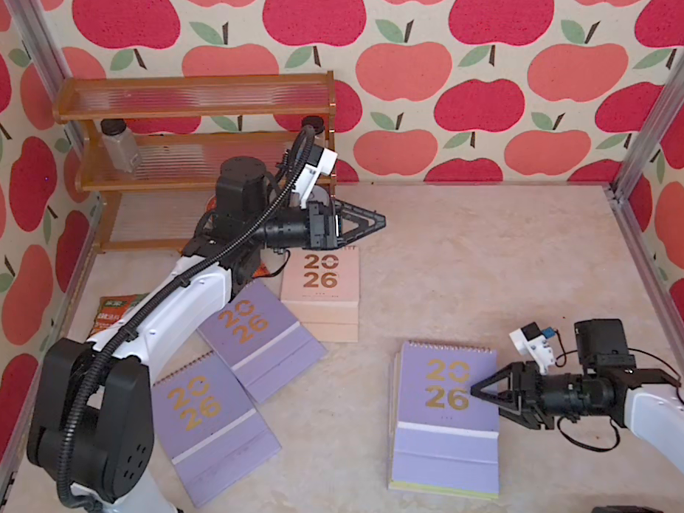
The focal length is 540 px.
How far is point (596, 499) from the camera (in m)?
0.82
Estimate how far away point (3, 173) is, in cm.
89.2
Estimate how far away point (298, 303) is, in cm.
103.3
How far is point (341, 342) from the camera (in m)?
0.98
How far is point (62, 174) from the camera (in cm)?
108.4
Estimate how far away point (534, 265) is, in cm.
109.4
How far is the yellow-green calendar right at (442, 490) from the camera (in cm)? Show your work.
Opposite edges: (386, 484), (498, 496)
Actual size ≈ 16.3 cm
Apparent size = √((498 - 386)² + (496 - 484)²) = 113 px
Depth = focal length · actual size / apparent size = 540 · 16.3 / 113 = 77.9 cm
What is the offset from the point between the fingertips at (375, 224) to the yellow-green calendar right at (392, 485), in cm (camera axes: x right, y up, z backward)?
2.8, -38.3, -3.4
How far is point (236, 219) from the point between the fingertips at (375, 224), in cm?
20.2
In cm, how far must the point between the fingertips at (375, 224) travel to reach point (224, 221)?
21.3
